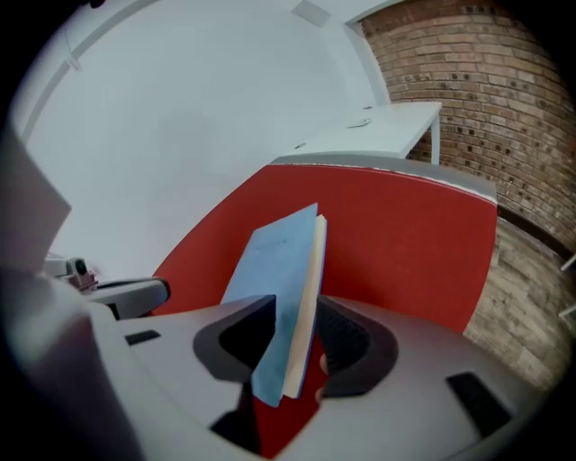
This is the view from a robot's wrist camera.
[INFO] line length the point at (327, 158) to the point at (211, 283) (millimeters): 449
[INFO] range to the point at (192, 176) (millimeters): 532
[INFO] the point at (356, 149) depth value (millimeters): 318
[INFO] the point at (212, 175) range from camera (millimeters): 578
[INFO] estimated 3D distance, the point at (193, 266) to the point at (192, 176) (millimeters): 444
[INFO] which nearer the point at (327, 158) vs the point at (186, 298): point at (186, 298)
